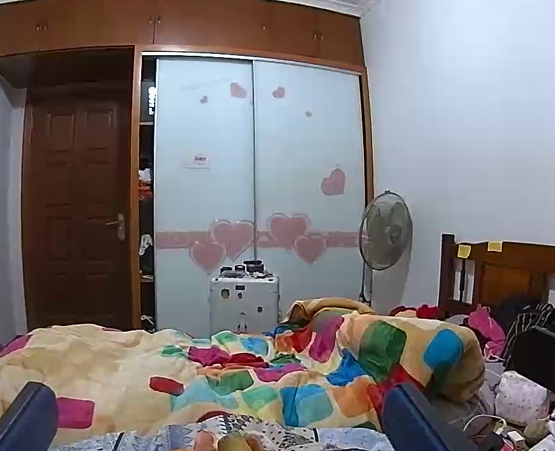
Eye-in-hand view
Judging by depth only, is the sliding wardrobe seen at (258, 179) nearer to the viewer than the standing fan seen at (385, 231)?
no

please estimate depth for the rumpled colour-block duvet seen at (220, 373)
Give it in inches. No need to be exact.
approximately 39 in

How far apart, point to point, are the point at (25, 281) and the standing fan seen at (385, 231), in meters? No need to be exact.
approximately 2.49 m

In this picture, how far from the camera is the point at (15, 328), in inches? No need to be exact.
approximately 94 in

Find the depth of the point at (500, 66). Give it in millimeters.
approximately 1456 mm

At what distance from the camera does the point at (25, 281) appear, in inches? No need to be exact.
approximately 98 in

